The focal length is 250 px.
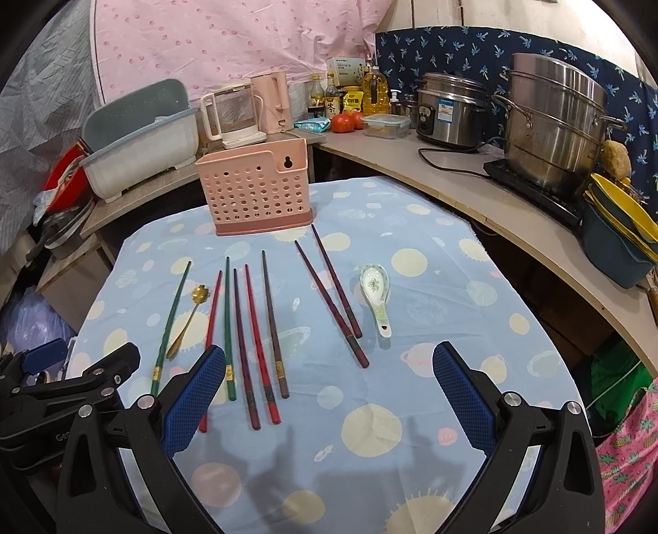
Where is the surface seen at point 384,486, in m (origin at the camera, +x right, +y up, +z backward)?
(0.044, -0.176, -0.155)

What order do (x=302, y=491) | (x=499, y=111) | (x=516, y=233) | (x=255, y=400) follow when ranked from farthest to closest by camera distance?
(x=499, y=111) → (x=516, y=233) → (x=255, y=400) → (x=302, y=491)

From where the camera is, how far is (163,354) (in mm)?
258

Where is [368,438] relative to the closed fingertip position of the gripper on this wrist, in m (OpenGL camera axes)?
(0.032, -0.107, -0.061)

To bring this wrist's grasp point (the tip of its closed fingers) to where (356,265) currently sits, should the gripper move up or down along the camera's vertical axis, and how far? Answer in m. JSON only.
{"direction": "up", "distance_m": 0.052}

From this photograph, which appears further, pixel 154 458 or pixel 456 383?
pixel 456 383

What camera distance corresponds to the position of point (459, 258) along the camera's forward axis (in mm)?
363

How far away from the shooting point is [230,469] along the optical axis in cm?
16.8

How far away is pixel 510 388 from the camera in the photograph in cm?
20.5

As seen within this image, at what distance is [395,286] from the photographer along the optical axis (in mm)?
327

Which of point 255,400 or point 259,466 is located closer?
point 259,466

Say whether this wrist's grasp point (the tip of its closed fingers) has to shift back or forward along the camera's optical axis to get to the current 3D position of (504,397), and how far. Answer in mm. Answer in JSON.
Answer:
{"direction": "back", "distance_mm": 66}

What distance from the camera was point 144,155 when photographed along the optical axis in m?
0.533

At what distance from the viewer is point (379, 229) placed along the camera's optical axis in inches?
16.66

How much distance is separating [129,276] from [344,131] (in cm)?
83.9

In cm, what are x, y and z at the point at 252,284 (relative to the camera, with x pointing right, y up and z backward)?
(-10.9, -1.2, -34.3)

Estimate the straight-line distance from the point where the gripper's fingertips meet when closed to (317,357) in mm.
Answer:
138

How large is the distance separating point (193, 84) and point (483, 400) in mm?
1123

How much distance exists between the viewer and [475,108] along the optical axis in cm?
57.1

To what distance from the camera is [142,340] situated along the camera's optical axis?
0.272 meters

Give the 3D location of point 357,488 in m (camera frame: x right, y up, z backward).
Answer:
(0.022, -0.176, -0.156)

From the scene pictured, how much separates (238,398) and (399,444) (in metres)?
0.161

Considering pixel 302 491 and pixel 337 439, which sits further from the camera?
pixel 337 439

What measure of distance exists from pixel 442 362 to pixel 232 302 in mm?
286

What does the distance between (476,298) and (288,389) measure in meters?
0.258

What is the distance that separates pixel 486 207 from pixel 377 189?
0.246 metres

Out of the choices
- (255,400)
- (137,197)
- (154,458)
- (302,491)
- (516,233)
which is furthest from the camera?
(137,197)
